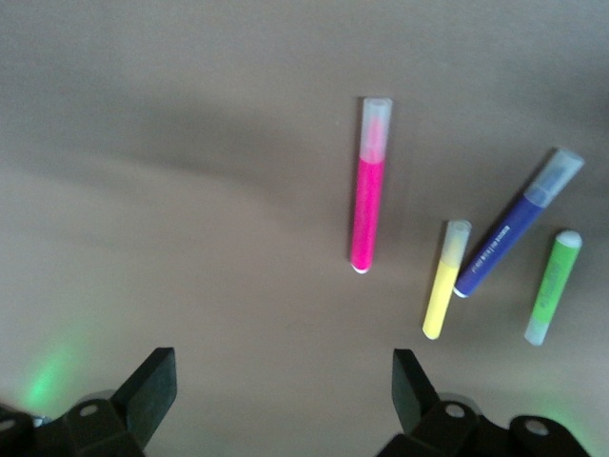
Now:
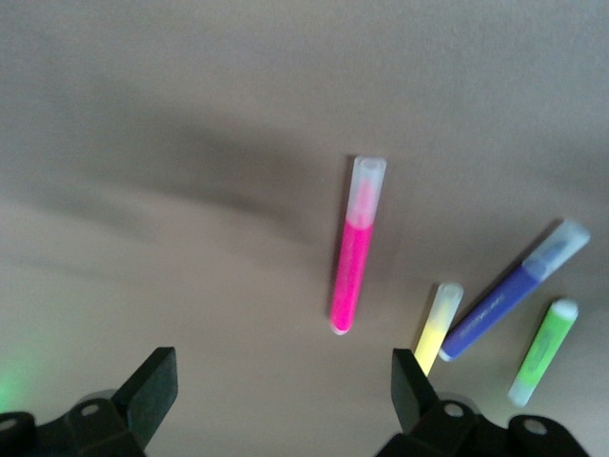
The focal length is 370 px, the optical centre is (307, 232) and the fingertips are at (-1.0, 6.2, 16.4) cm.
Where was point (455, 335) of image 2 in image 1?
[467, 271]
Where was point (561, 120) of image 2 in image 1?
[547, 51]
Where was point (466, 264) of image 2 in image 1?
[473, 196]
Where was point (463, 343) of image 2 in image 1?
[476, 278]
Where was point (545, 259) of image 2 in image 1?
[545, 188]
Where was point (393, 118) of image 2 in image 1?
[395, 60]
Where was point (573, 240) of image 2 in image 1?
[569, 167]
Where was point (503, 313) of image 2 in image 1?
[511, 246]
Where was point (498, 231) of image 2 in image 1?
[499, 163]
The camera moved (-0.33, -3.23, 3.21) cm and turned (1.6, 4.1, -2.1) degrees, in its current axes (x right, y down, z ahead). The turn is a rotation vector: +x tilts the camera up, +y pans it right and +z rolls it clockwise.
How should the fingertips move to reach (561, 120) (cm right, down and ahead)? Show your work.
In image 1: (547, 51)
Lens distortion: small
Without the rotation = (547, 51) rotated by (-1.6, -4.1, 2.1) degrees = (514, 79)
Parallax in x = 514 - 561 = -47 px
Pixels from centre = 514 - 307 = 207 px
Depth = (focal length * move right - pixels from centre * move ahead) / parallax = (370 * (-0.33) - 207 * 3.21) / (-47) = (-122.1 - 664.47) / (-47) = -786.57 / (-47) = 16.7 cm
Right of the camera = (x - centre x) * depth / focal length = (561 - 307) * 16.7 / 370 = 11.5 cm
Down from the camera = (y - centre y) * depth / focal length = (120 - 232) * 16.7 / 370 = -5.1 cm
From the fingertips = (right, down, depth) - fingertips = (11.5, -5.1, 16.7) - (-1.0, 6.2, 16.4) = (12.5, -11.3, 0.3) cm
Between the fingers? no
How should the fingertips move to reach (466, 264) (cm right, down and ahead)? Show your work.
In image 1: (473, 196)
Lens distortion: small
Without the rotation = (473, 196) rotated by (-1.6, -4.1, 2.1) degrees = (443, 213)
Parallax in y = 213 - 264 = -51 px
Pixels from centre = 213 - 232 = -19 px
Depth = (focal length * move down - pixels from centre * move ahead) / parallax = (370 * (-3.23) - (-19) * 3.21) / (-51) = (-1195.1 - (-60.99)) / (-51) = -1134.11 / (-51) = 22.2 cm
Right of the camera = (x - centre x) * depth / focal length = (466 - 307) * 22.2 / 370 = 9.5 cm
Down from the camera = (y - centre y) * depth / focal length = (264 - 232) * 22.2 / 370 = 1.9 cm
From the fingertips = (right, down, depth) - fingertips = (9.5, 1.9, 22.2) - (-1.0, 6.2, 16.4) = (10.5, -4.3, 5.8) cm
Between the fingers? no
